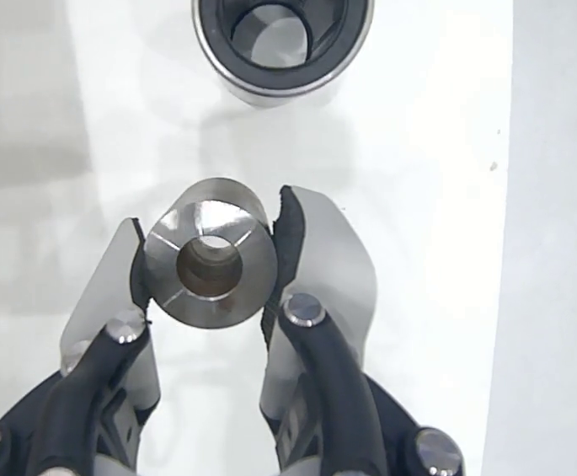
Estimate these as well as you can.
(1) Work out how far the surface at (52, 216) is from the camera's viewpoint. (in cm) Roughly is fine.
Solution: Looks like 19 centimeters.
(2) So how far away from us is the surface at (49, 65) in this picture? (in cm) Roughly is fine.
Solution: I'd estimate 17 centimeters.
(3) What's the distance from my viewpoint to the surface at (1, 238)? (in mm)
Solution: Depth: 189 millimeters.
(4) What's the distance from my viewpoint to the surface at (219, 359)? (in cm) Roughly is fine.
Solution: Depth: 22 centimeters.
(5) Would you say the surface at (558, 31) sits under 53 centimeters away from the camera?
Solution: No
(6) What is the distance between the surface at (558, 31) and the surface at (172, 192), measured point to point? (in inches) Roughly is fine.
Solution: My estimate is 33 inches.
